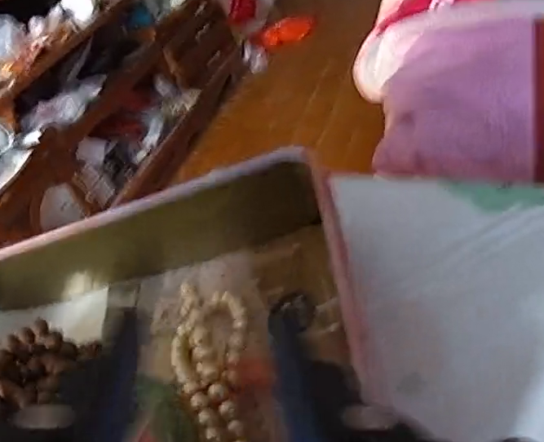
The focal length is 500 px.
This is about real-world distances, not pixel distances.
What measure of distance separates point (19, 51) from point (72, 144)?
0.983 ft

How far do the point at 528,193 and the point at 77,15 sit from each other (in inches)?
55.06

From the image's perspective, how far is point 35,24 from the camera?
1.204m

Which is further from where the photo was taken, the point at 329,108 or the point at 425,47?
the point at 329,108

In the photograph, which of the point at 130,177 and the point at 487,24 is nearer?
the point at 487,24

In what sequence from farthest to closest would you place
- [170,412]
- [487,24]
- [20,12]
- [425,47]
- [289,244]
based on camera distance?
[20,12] → [425,47] → [487,24] → [289,244] → [170,412]

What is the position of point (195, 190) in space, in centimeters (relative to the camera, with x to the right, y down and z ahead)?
(-2.9, -1.2, 18.9)

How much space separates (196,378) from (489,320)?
0.327ft

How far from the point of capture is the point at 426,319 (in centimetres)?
16.6

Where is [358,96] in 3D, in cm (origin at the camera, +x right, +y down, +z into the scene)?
(28.3, -39.3, 155.5)

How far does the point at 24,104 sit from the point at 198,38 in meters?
0.721

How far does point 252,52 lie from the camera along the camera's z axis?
6.579ft

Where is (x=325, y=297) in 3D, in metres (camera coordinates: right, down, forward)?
(0.020, 0.028, 0.183)

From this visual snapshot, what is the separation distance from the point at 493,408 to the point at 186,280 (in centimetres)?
13.8

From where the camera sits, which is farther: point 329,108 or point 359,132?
point 329,108

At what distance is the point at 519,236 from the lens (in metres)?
0.170

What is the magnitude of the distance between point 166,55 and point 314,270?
1.535 metres

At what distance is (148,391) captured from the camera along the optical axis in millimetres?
159

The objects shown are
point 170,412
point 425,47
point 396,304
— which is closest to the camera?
point 170,412

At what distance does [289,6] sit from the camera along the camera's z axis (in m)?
2.499

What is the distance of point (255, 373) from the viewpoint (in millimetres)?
170

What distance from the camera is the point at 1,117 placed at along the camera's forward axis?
1049 mm

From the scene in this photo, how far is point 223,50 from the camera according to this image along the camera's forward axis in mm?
1860
